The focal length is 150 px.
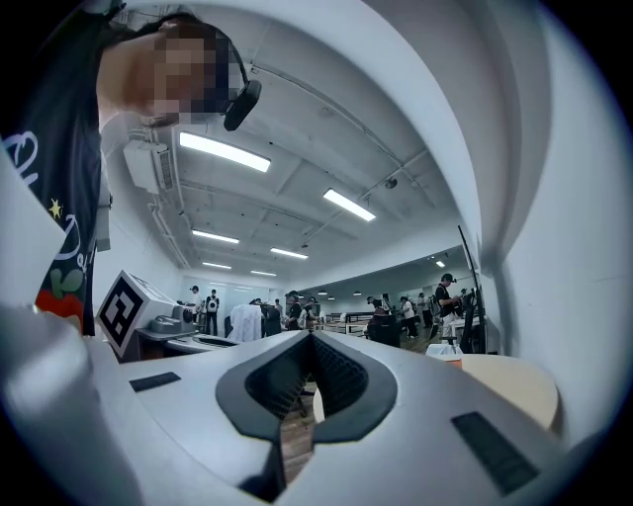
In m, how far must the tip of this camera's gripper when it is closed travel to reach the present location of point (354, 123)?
2.146

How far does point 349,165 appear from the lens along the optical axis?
2292mm

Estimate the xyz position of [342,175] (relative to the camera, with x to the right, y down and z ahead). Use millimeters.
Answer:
(495, -1387, 2375)

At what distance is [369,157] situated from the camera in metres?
2.112

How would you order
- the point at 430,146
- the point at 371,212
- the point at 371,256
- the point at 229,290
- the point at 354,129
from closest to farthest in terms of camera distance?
the point at 430,146 → the point at 354,129 → the point at 371,212 → the point at 371,256 → the point at 229,290

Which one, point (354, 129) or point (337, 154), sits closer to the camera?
point (354, 129)

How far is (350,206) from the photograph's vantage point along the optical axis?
2552mm

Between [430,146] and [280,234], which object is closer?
[430,146]

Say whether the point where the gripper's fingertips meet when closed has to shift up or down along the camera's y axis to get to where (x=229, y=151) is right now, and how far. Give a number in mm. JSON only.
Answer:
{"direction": "up", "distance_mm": 1339}

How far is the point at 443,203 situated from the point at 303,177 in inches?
126.01

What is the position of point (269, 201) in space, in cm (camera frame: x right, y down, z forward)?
(-103.1, -126.3, 326.9)

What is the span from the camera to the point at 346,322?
14.654 ft

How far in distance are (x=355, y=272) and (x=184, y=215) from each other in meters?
4.816

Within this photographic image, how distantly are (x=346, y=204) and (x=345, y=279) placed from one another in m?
2.996

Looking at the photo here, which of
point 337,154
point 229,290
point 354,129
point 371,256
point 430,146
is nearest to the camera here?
point 430,146

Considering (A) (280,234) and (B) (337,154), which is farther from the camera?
(A) (280,234)

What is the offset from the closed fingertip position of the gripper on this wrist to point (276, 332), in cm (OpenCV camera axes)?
(-47.0, 92.6, 163.8)

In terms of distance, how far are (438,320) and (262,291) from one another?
214.09 inches

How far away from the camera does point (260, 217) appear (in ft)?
12.913

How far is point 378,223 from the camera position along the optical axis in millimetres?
4035

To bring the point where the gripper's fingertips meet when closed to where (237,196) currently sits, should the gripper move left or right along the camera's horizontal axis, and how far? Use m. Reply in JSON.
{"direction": "left", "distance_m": 1.664}

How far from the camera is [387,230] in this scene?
12.939ft

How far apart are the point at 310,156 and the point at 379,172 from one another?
1274 mm

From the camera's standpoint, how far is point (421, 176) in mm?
2058

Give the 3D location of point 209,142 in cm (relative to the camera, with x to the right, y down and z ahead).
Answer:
(-124.6, -134.3, 130.3)

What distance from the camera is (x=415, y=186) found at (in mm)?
2537

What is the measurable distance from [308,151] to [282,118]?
618mm
